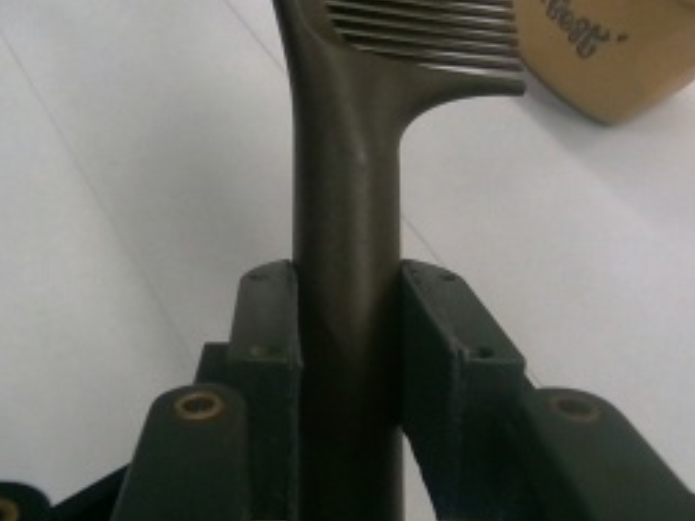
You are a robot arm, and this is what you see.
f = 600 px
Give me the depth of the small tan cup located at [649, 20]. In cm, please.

Approx. 22.2 centimetres.

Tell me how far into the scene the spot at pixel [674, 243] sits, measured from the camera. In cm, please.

Approx. 24.0 centimetres.

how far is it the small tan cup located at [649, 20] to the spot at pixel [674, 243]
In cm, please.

Approx. 8.2 centimetres.

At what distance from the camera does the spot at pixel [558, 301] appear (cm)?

Approx. 21.8 centimetres.

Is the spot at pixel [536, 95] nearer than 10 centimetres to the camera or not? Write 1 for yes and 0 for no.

0

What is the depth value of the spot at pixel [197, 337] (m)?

Approx. 0.187 metres.

